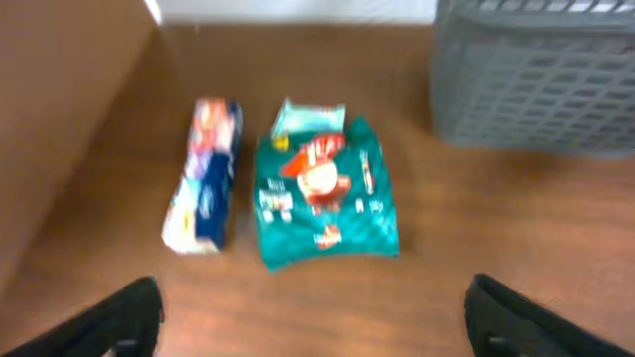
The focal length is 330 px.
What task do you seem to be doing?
Probably picking up packets, perhaps to put in the basket
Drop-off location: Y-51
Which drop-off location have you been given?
The drop-off location I've been given is Y-51.
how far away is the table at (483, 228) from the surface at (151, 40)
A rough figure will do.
roughly 83cm
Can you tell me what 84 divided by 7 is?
It's 12
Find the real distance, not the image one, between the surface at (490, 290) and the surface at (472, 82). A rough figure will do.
roughly 40cm
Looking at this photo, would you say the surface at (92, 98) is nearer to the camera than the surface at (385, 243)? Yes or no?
no
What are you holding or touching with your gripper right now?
My gripper isn't holding or touching anything that I can see.
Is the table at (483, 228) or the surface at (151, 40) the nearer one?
the table at (483, 228)
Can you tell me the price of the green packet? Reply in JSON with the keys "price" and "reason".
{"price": null, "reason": "I can't tell the price from the photo"}
